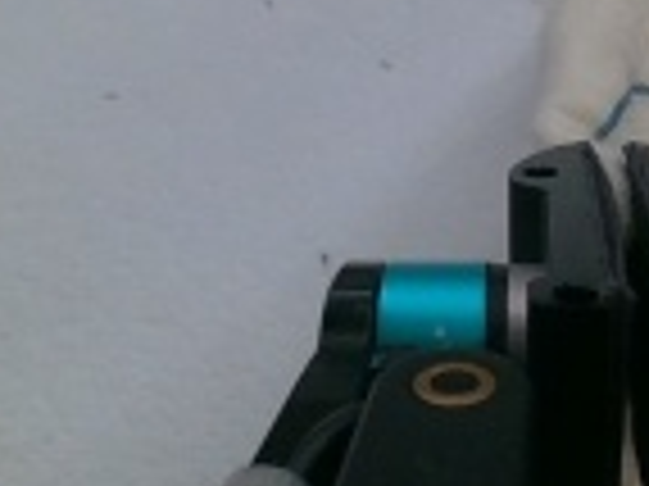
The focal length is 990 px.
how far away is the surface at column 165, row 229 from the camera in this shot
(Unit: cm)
Close to 18.7 cm.

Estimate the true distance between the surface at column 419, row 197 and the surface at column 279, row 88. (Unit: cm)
4.0 cm or so.

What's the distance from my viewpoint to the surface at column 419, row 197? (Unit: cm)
Looks like 18.5 cm.

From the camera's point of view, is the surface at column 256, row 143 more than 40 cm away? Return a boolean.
False

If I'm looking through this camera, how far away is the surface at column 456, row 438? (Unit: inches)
The depth is 2.6 in.

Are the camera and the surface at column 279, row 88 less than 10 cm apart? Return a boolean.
False

